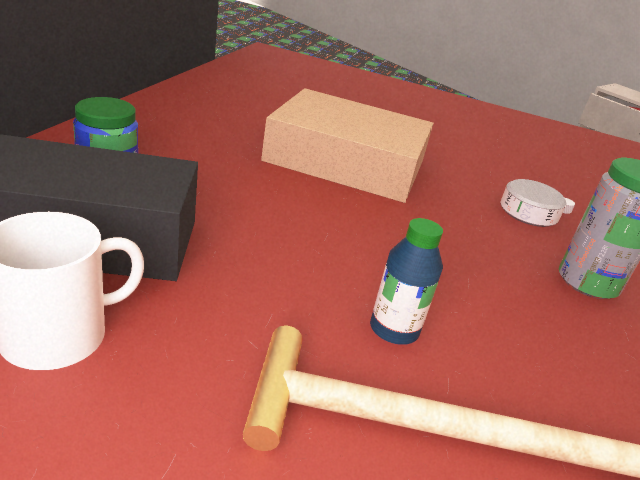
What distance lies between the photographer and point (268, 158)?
818 mm

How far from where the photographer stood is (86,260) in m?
0.415

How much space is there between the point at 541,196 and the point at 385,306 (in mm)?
391

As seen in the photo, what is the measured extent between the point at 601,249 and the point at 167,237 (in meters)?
0.466

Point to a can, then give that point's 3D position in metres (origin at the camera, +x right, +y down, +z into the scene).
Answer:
[533,202], at (0.293, -0.051, 0.779)

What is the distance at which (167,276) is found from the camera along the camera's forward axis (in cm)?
55.6

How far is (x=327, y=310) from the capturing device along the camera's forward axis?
56.2 centimetres

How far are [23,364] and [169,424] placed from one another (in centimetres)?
12.6

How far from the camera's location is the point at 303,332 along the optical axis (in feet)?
1.734

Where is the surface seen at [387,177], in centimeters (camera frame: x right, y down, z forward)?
(9.2, -8.6, 77.6)

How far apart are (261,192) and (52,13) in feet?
1.567

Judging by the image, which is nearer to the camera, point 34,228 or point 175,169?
point 34,228

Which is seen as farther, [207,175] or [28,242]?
[207,175]

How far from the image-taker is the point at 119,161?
58.2cm

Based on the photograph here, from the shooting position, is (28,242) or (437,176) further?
(437,176)

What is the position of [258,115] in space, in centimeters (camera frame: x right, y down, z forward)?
(-10.6, -21.4, 97.4)

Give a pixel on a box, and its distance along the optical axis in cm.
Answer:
(347, 143), 77.1 cm

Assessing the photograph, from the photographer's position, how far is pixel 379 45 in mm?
4372

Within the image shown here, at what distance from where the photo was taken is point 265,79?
3.766 feet
